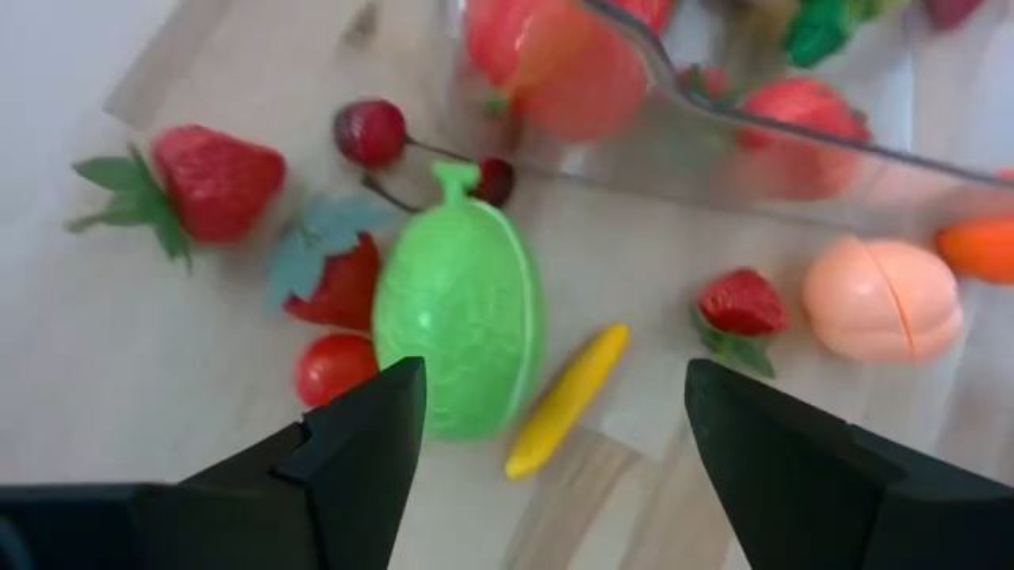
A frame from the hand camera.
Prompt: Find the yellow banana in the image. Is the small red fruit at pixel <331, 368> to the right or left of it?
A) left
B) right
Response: A

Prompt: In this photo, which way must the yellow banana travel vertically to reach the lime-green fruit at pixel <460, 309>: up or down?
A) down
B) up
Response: B

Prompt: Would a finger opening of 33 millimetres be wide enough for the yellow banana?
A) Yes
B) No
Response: A

